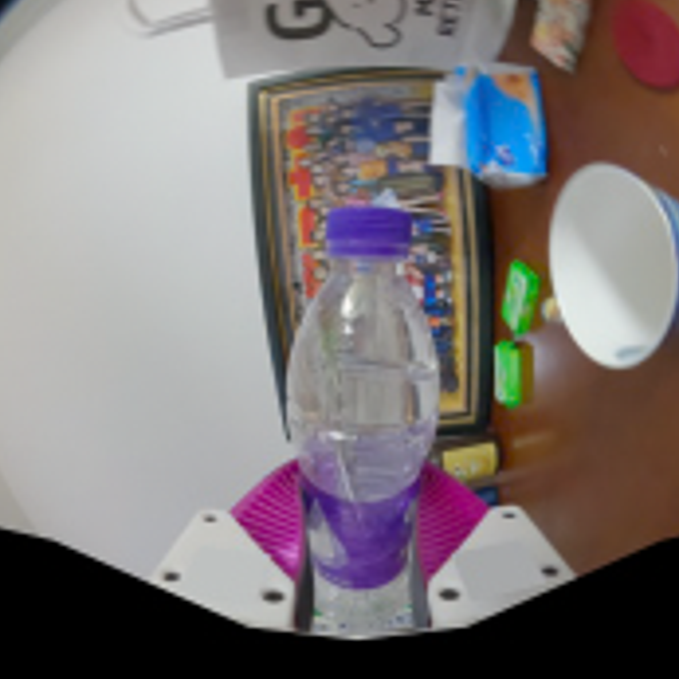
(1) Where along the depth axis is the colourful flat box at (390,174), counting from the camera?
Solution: 44.7 centimetres.
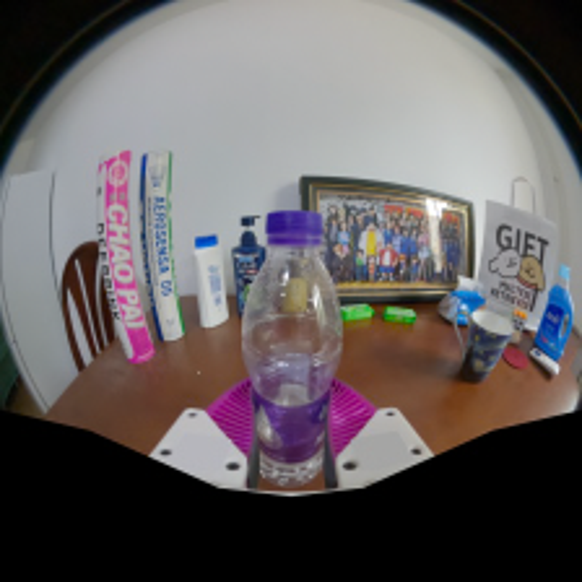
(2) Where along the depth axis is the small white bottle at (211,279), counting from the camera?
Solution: 46.1 centimetres.
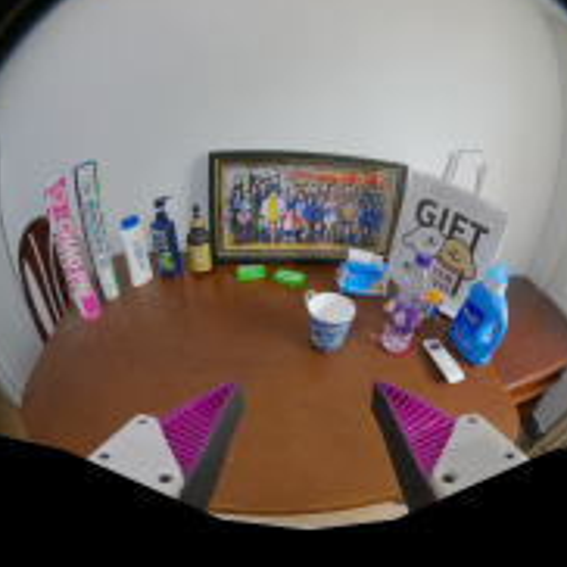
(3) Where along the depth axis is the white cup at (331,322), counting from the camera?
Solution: 48.6 centimetres.
